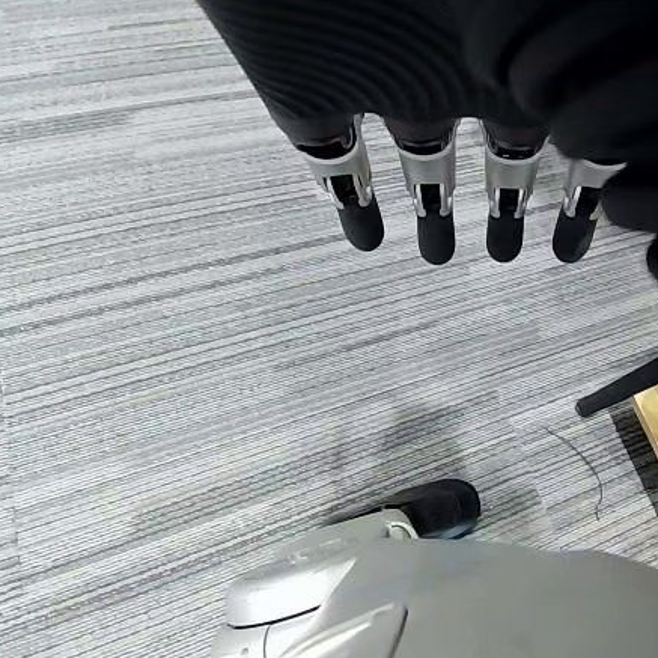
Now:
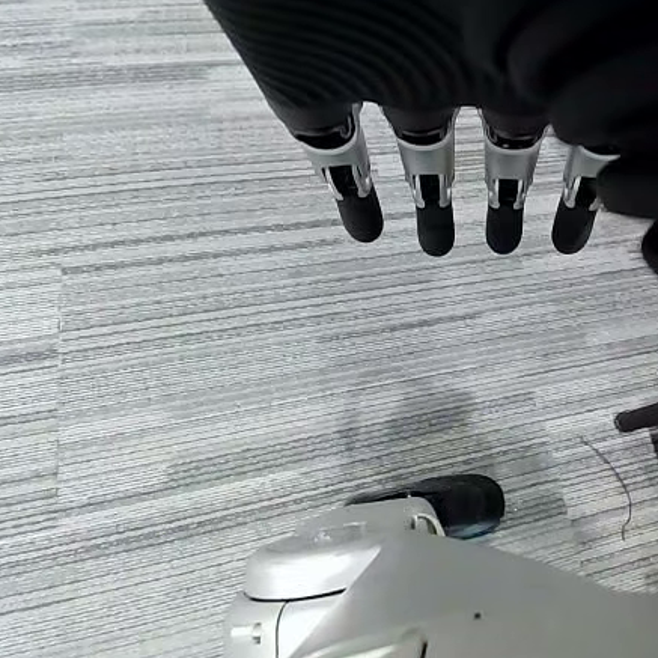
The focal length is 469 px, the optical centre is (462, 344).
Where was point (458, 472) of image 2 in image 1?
[431, 479]
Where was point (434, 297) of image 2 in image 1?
[387, 312]
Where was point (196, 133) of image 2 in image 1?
[124, 178]
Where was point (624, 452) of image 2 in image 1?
[588, 436]
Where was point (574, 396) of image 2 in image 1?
[535, 390]
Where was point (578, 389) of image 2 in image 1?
[538, 382]
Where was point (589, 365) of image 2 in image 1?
[545, 358]
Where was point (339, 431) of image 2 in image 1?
[306, 456]
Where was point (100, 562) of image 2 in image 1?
[73, 624]
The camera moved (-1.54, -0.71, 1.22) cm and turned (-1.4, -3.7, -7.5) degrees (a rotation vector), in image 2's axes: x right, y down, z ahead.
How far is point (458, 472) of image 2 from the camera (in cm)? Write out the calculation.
In image 1: (431, 479)
Lens distortion: small
Corrected for the turn = (431, 479) rotated by (1.4, 3.7, 7.5) degrees = (445, 463)
Disparity in x = 445 − 458 = -13 px
Pixels from centre = 445 − 462 = -17 px
Depth = (focal length × move right − pixels from centre × move ahead) / disparity = (469 × (-1.54) − (-17) × 1.22) / (-13) = (-722.26 − (-20.74)) / (-13) = -701.52 / (-13) = 54.0 cm
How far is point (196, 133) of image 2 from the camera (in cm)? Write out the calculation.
In image 1: (124, 178)
Lens distortion: small
Corrected for the turn = (124, 178) rotated by (1.4, 3.7, 7.5) degrees = (189, 133)
Disparity in x = 189 − 196 = -7 px, too small to triangulate
Estimated depth ≈ 60.0 cm
